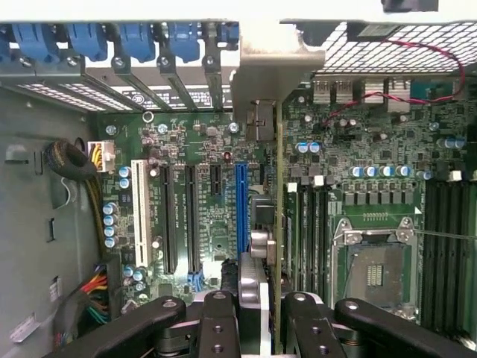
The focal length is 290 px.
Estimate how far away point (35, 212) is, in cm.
17.0
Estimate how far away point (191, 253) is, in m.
0.245
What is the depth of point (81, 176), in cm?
18.8
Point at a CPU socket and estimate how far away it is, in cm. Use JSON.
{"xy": [376, 268], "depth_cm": 25.4}
